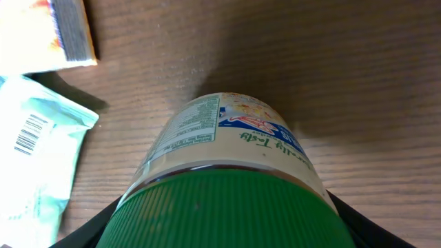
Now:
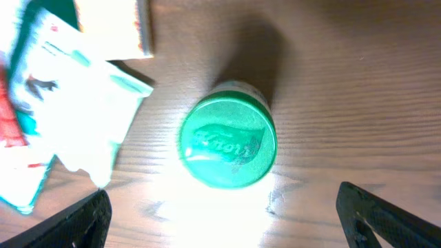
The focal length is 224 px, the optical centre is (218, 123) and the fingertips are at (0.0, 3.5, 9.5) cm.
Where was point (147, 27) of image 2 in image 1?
[82, 16]
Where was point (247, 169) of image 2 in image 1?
out of view
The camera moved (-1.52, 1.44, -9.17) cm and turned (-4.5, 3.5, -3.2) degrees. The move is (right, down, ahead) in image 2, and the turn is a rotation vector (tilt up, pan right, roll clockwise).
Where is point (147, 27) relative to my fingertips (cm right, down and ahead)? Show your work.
Match in image 1: (82, 16)
Lens distortion: small
Corrected for the turn = (82, 16) rotated by (4.5, -3.5, 3.2) degrees = (63, -20)
Disparity in x = 63 - 147 = -84 px
Pixels from centre = 63 - 218 = -155 px
Depth = (focal length * move right - pixels from centre * move ahead) / disparity = (224 * (-1.52) - (-155) * (-9.17)) / (-84) = (-340.48 - 1421.35) / (-84) = -1761.83 / (-84) = 21.0 cm
Right of the camera = (x - centre x) * depth / focal length = (147 - 218) * 21.0 / 224 = -6.7 cm
Down from the camera = (y - centre y) * depth / focal length = (27 - 123) * 21.0 / 224 = -9.0 cm
From the fingertips = (right, down, depth) - fingertips = (-6.7, -9.0, 21.0) - (0.0, 3.5, 9.5) = (-6.7, -12.5, 11.5) cm
Between the fingers? no
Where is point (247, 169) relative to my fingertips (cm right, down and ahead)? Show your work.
Match in image 1: out of view, so can't triangulate
Estimated depth: about 14.6 cm
Right of the camera = (x - centre x) * depth / focal length = (247 - 218) * 14.6 / 224 = 1.9 cm
Down from the camera = (y - centre y) * depth / focal length = (169 - 123) * 14.6 / 224 = 3.0 cm
From the fingertips = (right, down, depth) - fingertips = (1.9, 3.0, 14.6) - (0.0, 3.5, 9.5) = (1.9, -0.5, 5.1) cm
Between the fingers? no
